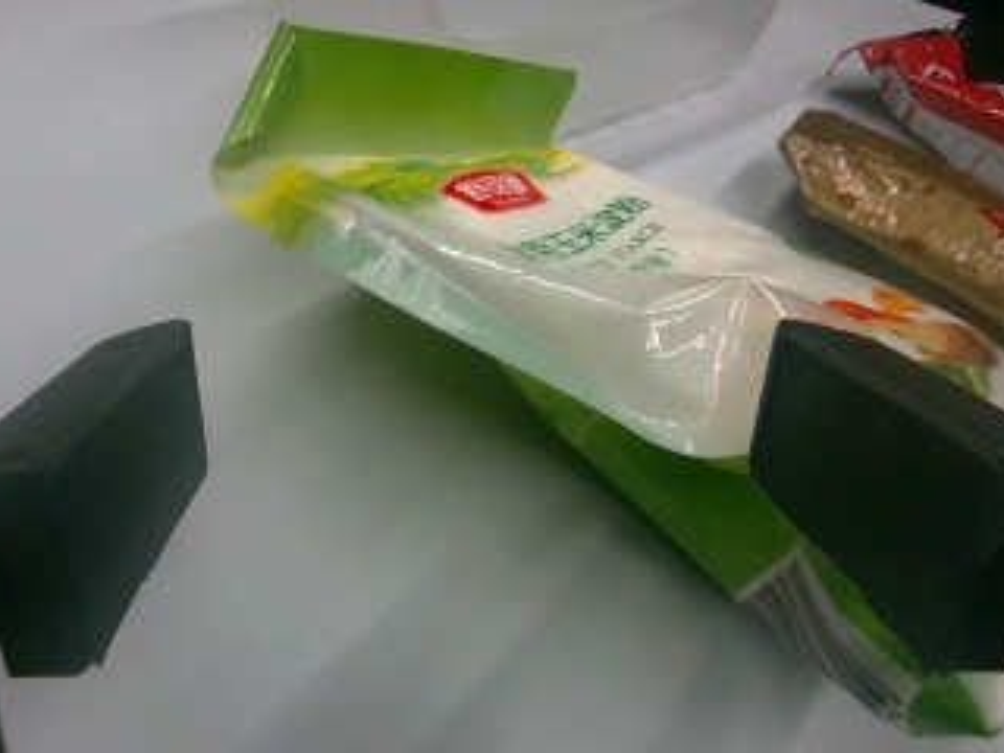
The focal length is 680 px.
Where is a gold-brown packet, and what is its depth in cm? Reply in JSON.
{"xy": [999, 255], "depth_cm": 21.2}
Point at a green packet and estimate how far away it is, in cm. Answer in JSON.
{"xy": [390, 161], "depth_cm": 17.6}
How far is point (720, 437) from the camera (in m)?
0.109
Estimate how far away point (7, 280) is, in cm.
19.0
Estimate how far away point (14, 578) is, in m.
0.066
